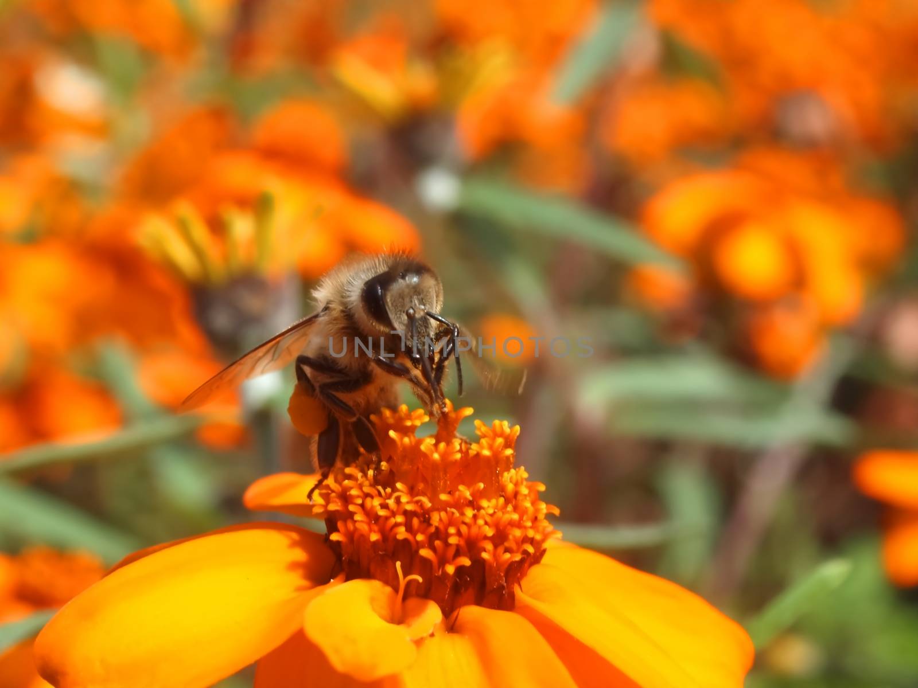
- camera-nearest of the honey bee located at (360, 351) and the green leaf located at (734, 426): the honey bee
